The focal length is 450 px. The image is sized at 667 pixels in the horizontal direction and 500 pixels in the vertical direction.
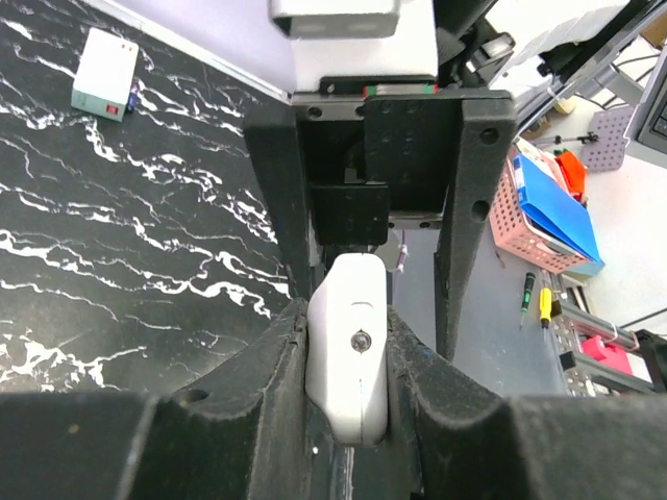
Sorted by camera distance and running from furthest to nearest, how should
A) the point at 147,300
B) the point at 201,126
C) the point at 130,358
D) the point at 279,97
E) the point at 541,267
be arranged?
the point at 541,267
the point at 279,97
the point at 201,126
the point at 147,300
the point at 130,358

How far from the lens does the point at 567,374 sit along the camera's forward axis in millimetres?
782

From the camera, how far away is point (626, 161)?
8.337 feet

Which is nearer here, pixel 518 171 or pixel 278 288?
pixel 278 288

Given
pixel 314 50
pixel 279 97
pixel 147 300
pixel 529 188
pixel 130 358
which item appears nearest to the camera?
pixel 314 50

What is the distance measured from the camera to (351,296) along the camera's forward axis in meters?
0.116

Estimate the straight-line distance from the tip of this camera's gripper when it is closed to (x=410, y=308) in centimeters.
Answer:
52.5

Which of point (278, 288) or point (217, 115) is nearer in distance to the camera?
point (278, 288)

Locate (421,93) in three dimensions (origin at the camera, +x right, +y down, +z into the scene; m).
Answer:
(0.036, -0.063, 0.180)

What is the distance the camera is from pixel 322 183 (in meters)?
0.213

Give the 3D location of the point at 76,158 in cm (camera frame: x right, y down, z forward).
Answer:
(-28.4, -10.1, 50.8)

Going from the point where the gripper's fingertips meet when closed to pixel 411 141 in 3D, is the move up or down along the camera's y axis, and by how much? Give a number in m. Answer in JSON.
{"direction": "up", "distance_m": 0.066}

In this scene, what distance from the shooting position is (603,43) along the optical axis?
42.7 centimetres

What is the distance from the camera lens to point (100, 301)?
44.2cm

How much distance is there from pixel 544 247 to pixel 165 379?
0.721 meters

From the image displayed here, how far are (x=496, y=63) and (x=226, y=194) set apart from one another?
385mm

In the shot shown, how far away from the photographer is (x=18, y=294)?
1.344ft

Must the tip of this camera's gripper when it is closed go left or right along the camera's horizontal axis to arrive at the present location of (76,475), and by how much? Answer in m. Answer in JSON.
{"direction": "left", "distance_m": 0.021}

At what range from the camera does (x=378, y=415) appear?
0.108 metres

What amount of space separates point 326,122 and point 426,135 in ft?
0.144

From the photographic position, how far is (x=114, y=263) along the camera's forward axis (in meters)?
0.469

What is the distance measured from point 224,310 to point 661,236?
2.472 m

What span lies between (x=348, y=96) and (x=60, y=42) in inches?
22.15

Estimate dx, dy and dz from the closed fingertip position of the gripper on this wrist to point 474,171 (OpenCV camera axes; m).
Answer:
(0.054, -0.051, 0.033)

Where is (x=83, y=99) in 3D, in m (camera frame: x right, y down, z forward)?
(-0.289, -0.175, 0.532)

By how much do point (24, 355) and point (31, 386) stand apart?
0.028 metres

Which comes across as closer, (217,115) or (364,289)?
(364,289)
